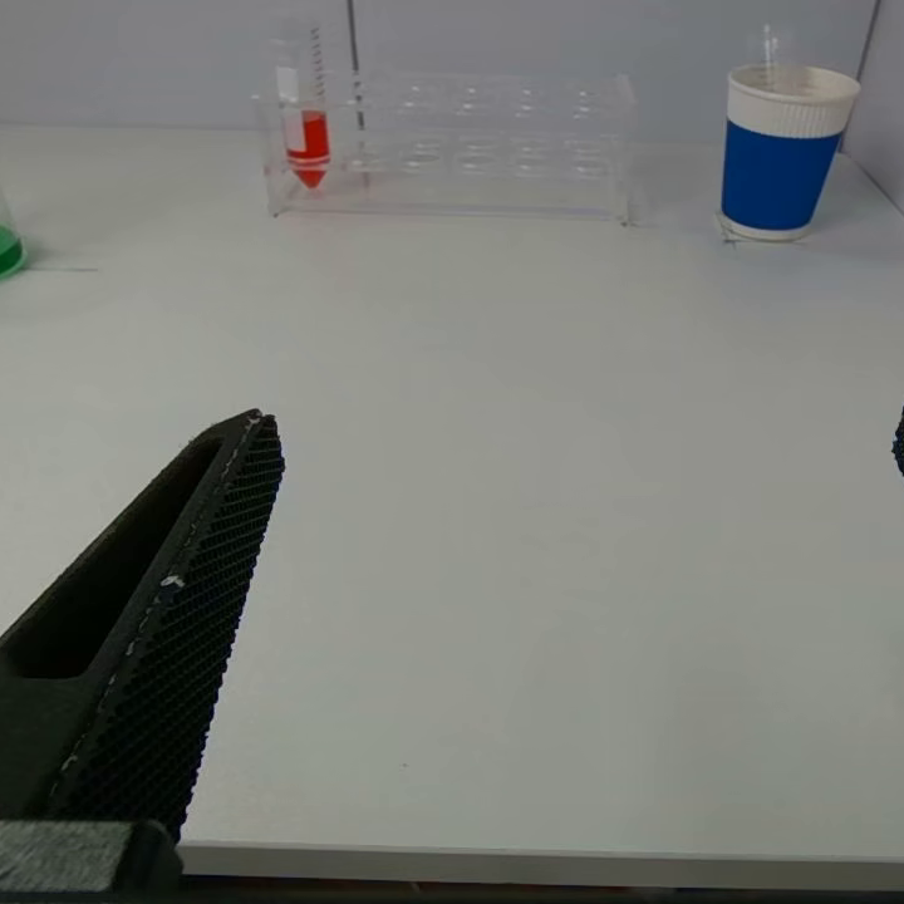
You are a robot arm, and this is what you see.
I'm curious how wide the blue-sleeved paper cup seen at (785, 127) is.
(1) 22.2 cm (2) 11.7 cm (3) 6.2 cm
3
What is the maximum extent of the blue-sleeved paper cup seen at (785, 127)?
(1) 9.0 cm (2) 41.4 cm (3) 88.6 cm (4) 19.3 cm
1
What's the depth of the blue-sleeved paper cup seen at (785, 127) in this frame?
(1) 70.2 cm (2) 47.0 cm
2
